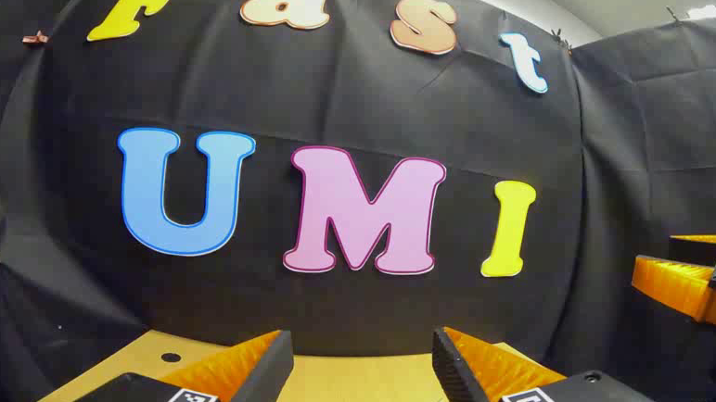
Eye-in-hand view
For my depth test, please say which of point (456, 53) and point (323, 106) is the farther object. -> Point (456, 53).
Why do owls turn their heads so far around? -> Owls turn their heads so far because their eyes can barely move in their sockets.
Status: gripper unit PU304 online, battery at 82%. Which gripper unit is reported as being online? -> The gripper unit reported online is PU304.
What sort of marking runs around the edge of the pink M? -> A darker pink outline
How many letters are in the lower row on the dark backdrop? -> Three letters
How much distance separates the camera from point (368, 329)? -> 27.2 inches.
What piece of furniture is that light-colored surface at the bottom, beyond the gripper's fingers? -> Table
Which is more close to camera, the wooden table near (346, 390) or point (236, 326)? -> The wooden table near (346, 390).
